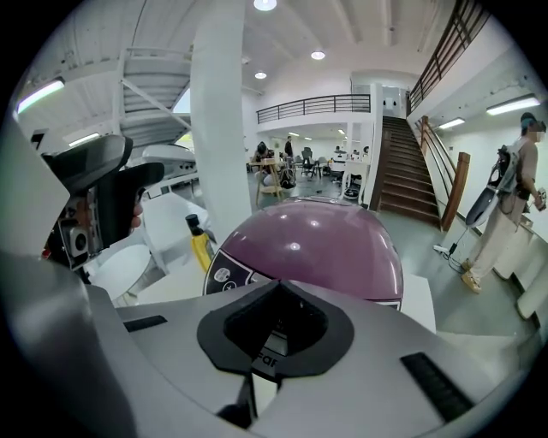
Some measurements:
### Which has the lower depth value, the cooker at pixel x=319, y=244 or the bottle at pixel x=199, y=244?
the cooker

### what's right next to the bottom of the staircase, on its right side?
a brown handrail

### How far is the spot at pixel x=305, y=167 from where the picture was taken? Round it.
491 cm

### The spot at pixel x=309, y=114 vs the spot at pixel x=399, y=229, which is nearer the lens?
the spot at pixel x=399, y=229

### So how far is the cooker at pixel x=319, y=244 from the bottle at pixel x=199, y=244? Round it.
32 cm

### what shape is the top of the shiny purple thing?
rounded, like a dome

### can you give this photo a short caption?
a wrist camera's view of a bright, white two-level room with people working in the background.

